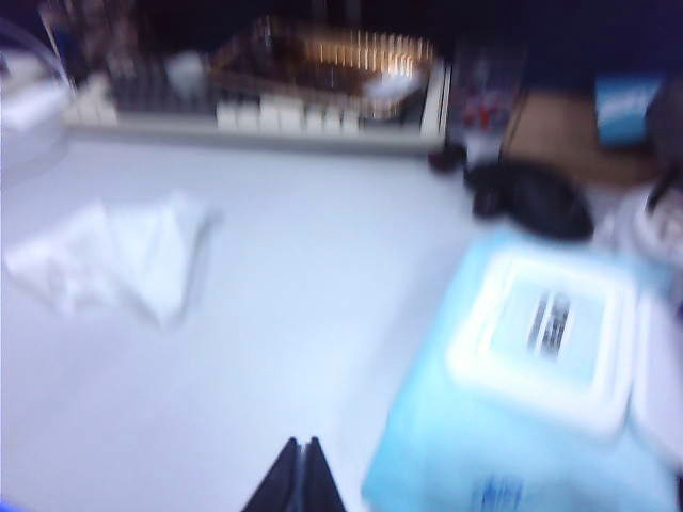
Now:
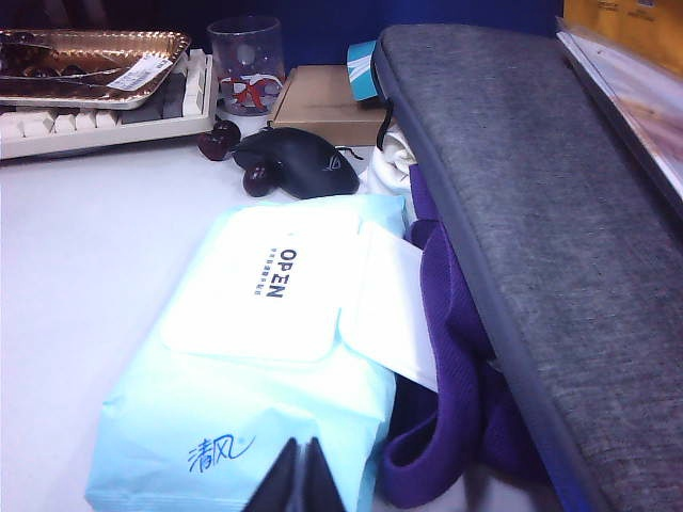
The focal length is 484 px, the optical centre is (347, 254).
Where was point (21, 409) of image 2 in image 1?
[279, 381]
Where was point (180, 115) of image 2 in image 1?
[419, 129]
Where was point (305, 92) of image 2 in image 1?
[539, 121]
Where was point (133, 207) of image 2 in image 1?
[366, 209]
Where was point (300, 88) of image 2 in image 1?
[534, 117]
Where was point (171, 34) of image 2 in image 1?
[420, 47]
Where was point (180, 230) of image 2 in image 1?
[410, 243]
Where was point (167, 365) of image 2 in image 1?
[452, 397]
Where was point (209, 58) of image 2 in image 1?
[448, 70]
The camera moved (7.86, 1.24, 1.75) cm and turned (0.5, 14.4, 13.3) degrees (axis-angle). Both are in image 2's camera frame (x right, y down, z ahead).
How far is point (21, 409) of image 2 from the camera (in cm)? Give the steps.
Match in image 1: (279, 381)
Lens distortion: small
With the camera's turn undone = (279, 381) rotated by (-0.5, -14.4, -13.3) degrees = (183, 421)
Disparity in x = 183 - 21 = 162 px
Pixels from centre = 183 - 347 = -164 px
Depth = (focal length · move right - pixels from centre · move ahead) / disparity = (484 · 7.86 - (-164) · 1.75) / 162 = (3804.24 - (-287)) / 162 = 4091.24 / 162 = 25.3 cm
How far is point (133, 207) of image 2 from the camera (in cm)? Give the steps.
Match in image 1: (366, 209)
Lens distortion: small
With the camera's turn undone = (366, 209) rotated by (-0.5, -14.4, -13.3) degrees = (233, 223)
Disparity in x = 233 - 133 = 100 px
Pixels from centre = 233 - 347 = -114 px
Depth = (focal length · move right - pixels from centre · move ahead) / disparity = (484 · 7.86 - (-114) · 1.75) / 100 = (3804.24 - (-199.5)) / 100 = 4003.74 / 100 = 40.0 cm
